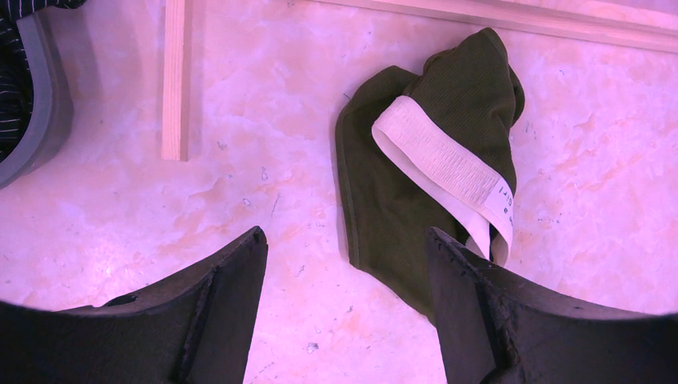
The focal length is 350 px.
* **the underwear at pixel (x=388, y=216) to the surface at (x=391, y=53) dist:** 5.4in
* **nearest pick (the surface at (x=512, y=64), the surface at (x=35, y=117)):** the surface at (x=35, y=117)
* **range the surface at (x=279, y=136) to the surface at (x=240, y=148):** 1.2in
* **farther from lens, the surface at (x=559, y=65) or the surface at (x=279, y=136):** the surface at (x=559, y=65)
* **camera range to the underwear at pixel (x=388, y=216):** 11.2in
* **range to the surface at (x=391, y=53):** 11.4in
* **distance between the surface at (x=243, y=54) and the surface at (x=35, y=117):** 5.4in
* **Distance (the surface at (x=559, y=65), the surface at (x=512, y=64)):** 2.0in
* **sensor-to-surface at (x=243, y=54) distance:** 10.4in
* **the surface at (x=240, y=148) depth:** 10.4in
